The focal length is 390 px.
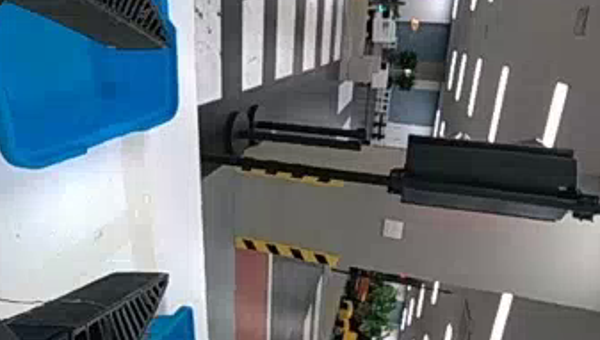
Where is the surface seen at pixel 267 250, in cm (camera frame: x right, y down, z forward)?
(-24.3, 61.1, 296.2)

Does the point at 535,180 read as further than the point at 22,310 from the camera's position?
Yes

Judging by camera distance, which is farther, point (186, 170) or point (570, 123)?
point (570, 123)

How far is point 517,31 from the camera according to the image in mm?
5655

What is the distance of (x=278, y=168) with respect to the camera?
188.7cm

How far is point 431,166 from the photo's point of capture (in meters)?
1.742

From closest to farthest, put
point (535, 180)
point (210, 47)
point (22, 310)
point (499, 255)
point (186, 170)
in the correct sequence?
point (22, 310), point (186, 170), point (535, 180), point (210, 47), point (499, 255)

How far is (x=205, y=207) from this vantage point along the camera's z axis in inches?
97.44

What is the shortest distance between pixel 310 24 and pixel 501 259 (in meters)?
3.125

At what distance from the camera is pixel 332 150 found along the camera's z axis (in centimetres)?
301.1

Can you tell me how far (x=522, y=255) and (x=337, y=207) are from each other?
1.232 meters

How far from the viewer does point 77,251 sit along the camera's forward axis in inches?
18.87

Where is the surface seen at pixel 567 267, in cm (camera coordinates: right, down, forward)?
(168.8, 62.1, 239.2)

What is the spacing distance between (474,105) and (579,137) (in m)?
4.367

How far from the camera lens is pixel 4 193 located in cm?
37.8

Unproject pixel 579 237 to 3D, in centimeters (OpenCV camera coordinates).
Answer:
(171.7, 41.7, 231.8)

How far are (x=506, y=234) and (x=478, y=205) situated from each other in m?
0.843

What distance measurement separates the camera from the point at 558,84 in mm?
3932

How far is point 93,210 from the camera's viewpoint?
1.624ft

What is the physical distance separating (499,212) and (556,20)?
11.971ft

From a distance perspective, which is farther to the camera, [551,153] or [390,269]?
[390,269]

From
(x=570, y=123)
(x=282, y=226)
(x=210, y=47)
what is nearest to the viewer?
(x=210, y=47)

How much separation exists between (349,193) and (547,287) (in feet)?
4.645
